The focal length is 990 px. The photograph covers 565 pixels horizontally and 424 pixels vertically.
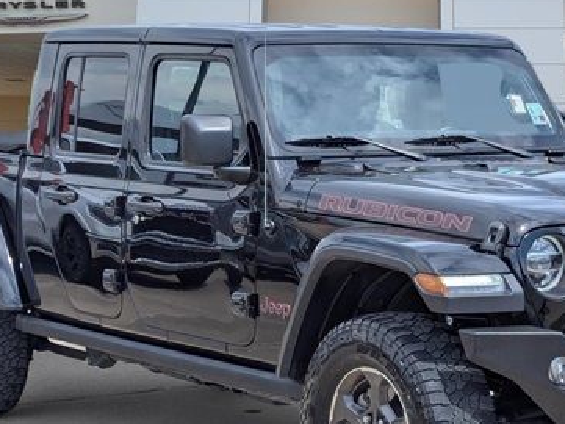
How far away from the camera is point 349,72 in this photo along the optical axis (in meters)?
4.68

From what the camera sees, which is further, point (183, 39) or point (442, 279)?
point (183, 39)

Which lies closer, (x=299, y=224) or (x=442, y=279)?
(x=442, y=279)

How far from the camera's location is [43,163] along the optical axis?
575 cm

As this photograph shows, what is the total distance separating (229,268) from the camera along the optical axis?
4.47 m

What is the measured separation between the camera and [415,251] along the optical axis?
3.42 m

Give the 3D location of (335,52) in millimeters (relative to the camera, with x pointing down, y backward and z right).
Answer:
(-769, -4735, 256)

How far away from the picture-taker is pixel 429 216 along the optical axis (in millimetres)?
3673

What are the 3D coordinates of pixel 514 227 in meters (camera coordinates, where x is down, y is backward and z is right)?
(0.06, -3.42, 0.82)

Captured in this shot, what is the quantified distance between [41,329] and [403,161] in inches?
96.5

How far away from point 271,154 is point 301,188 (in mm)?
246

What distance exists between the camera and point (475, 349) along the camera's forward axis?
129 inches

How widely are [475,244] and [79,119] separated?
285 cm

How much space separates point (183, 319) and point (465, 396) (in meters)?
1.80

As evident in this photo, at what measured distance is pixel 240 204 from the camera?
175 inches

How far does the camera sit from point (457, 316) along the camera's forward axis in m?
3.51

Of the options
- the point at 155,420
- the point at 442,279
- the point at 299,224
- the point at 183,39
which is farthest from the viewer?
the point at 155,420

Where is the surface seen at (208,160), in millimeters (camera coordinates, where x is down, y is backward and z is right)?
(-219, -4208, -310)

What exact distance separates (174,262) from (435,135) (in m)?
1.38

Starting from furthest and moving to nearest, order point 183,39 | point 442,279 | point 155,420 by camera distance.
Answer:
point 155,420, point 183,39, point 442,279

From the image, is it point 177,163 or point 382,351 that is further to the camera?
point 177,163

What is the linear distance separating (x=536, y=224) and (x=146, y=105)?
238 centimetres

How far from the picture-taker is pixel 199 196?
4.63 metres
